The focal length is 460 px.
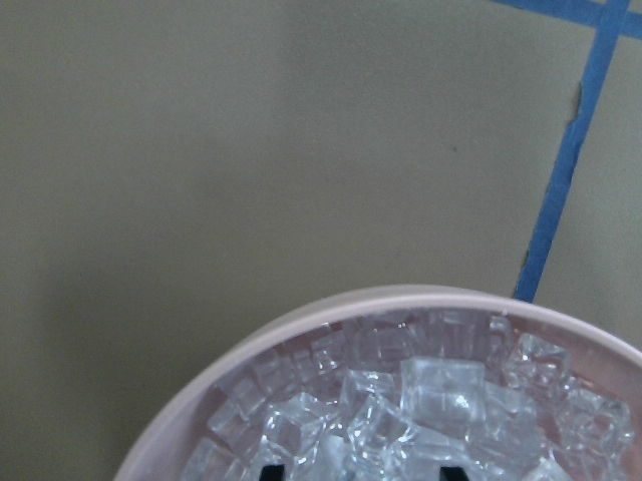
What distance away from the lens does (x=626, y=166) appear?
0.212m

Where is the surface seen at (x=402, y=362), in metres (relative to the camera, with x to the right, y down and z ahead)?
(0.029, 0.044, 0.166)

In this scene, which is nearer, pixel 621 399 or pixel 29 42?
pixel 621 399

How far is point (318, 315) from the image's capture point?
0.121 metres

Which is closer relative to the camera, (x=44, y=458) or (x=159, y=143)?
(x=159, y=143)

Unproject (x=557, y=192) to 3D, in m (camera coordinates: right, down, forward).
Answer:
(0.108, -0.021, 0.214)

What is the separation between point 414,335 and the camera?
16.8 cm

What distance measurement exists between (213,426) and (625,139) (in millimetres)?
219

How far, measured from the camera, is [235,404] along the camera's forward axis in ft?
0.590

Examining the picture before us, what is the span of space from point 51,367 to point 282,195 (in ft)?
0.470

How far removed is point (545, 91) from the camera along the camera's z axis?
0.206 metres

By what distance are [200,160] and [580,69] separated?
17.4 cm

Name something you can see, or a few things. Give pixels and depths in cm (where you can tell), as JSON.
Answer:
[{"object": "ice", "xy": [432, 396], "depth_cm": 16.0}, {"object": "pink bowl", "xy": [301, 331]}]

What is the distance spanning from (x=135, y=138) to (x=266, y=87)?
0.207 ft

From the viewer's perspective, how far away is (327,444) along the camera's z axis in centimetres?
17.5

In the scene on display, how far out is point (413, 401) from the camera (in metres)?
0.162

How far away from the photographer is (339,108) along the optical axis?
0.679 ft

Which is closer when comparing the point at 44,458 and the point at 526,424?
the point at 526,424
